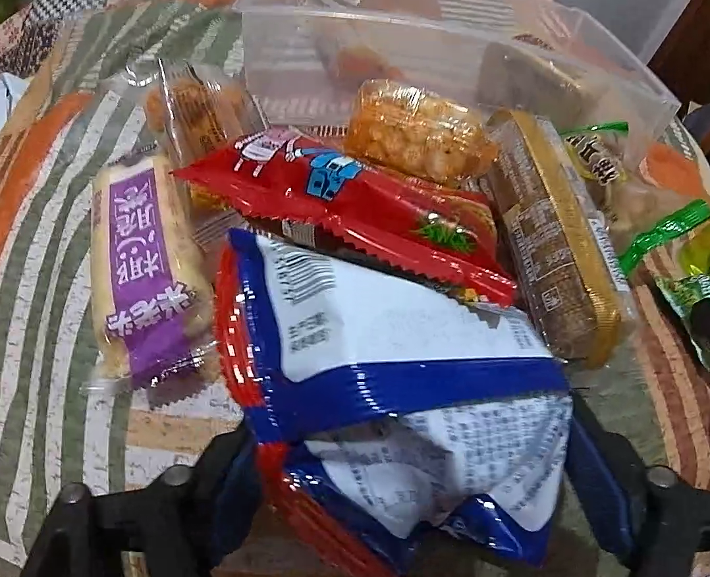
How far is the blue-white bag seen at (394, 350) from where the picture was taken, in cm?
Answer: About 7.8 cm from the camera.
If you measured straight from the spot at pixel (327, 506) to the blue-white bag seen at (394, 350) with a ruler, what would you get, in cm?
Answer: I'd say 3.4 cm.
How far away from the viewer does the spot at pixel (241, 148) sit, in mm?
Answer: The depth is 106 mm.
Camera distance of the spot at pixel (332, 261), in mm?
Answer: Its depth is about 89 mm.
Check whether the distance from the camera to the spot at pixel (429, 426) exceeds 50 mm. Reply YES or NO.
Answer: YES
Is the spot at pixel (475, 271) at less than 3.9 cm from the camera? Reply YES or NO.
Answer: NO
